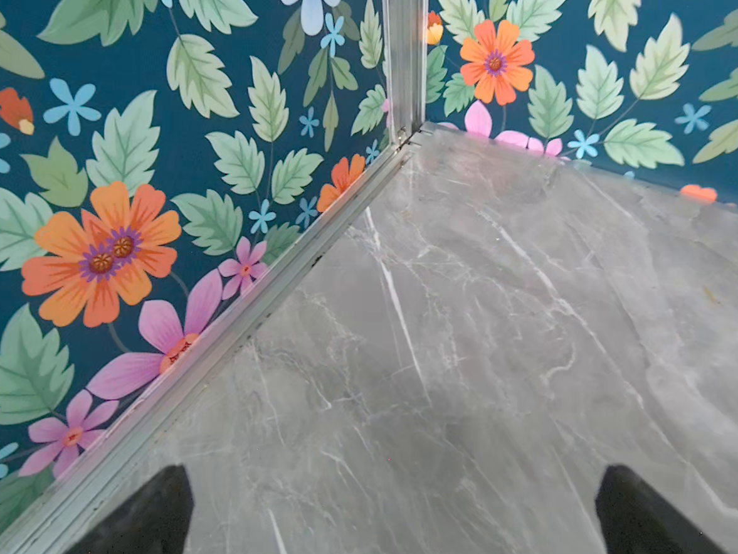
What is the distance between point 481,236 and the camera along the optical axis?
389mm

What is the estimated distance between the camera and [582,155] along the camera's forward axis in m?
0.469

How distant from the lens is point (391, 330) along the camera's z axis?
0.331 meters

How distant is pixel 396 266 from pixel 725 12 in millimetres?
349

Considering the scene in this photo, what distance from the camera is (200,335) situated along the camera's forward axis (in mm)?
406

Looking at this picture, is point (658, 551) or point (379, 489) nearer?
point (658, 551)

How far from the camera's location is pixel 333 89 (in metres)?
0.443

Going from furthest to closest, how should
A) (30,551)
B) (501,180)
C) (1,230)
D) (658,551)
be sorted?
(501,180) → (30,551) → (1,230) → (658,551)

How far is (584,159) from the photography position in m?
0.470

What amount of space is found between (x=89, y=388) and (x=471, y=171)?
1.265 ft

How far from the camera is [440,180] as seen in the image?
0.447 meters

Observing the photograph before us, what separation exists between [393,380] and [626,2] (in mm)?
381

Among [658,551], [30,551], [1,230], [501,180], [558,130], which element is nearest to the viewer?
[658,551]

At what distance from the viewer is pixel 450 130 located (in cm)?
53.8

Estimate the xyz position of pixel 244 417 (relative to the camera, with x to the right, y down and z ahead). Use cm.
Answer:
(-8.3, 8.8, 30.0)

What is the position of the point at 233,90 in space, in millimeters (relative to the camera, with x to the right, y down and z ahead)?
(-110, -142, 344)

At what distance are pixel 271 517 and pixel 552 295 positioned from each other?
0.822ft

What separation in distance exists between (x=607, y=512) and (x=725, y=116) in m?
0.445

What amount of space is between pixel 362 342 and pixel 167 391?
0.164 m

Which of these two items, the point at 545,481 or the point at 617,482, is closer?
the point at 617,482

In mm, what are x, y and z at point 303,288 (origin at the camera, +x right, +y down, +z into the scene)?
(-55, 8, 368)

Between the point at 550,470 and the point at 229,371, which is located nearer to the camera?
the point at 550,470

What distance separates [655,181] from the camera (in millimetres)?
439
